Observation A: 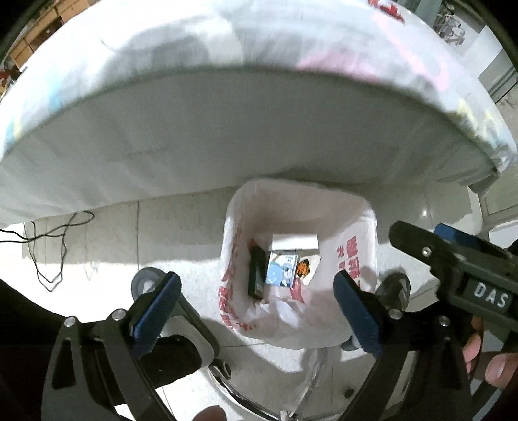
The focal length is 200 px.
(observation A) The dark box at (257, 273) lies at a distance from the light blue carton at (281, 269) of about 2.4 in.
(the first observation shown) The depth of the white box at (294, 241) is 15.6 in.
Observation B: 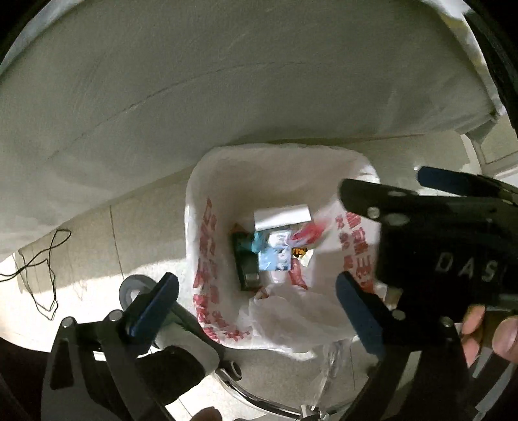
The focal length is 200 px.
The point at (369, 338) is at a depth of 2.5 in.
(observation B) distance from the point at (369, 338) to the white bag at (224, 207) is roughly 10.5 in
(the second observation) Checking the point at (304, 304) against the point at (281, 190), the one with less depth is the point at (304, 304).
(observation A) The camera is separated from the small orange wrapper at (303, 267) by 17.5 in.
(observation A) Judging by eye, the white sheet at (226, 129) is 5.7 in from the camera.
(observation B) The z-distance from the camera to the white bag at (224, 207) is 11.8 in.
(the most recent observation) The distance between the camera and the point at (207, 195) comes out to 8.9 in.
